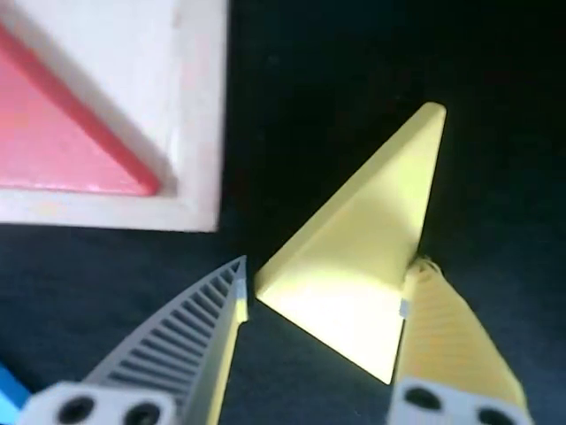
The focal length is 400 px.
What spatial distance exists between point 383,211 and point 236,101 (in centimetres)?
5.5

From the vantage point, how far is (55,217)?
0.122m

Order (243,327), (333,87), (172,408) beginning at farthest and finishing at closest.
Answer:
1. (243,327)
2. (333,87)
3. (172,408)

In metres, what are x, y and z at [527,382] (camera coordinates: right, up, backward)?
(0.097, -0.068, -0.158)

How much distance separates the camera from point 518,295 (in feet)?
0.465

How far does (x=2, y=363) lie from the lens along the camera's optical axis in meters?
0.145

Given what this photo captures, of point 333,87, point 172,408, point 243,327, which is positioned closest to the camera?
point 172,408

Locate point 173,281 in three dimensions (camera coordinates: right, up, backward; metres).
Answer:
(-0.036, -0.023, -0.132)

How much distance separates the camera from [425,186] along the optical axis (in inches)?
4.80

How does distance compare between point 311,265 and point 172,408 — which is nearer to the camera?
point 172,408

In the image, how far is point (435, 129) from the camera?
11.3cm

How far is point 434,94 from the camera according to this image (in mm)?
114

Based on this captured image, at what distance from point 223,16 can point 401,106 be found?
0.180 ft

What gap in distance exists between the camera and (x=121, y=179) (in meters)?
0.118

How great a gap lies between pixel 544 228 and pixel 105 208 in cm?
14.0

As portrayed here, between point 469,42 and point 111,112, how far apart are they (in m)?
0.100

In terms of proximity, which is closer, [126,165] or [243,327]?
[126,165]

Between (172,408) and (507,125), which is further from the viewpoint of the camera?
(507,125)

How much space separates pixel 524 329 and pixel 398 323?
0.169 feet

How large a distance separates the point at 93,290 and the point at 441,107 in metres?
0.122

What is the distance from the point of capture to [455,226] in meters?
0.131

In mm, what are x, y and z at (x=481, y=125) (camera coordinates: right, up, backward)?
(59, 25, -118)

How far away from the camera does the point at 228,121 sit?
11.6 centimetres
